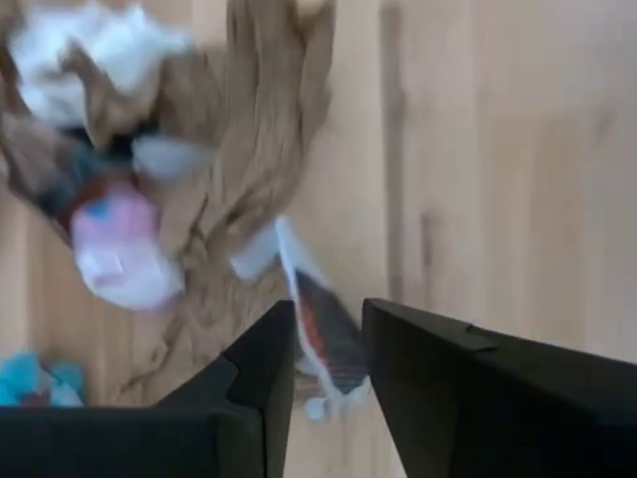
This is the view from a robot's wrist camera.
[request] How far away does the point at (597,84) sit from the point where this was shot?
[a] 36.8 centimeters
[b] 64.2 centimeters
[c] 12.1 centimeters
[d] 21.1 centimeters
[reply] [d] 21.1 centimeters
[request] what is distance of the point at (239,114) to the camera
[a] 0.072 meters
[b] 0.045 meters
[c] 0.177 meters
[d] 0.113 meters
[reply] [c] 0.177 meters
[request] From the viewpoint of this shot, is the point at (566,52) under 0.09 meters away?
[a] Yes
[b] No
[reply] [b] No
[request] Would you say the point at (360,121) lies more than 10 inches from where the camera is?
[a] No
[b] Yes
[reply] [a] No
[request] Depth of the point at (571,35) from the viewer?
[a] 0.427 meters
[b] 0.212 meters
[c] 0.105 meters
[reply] [b] 0.212 meters
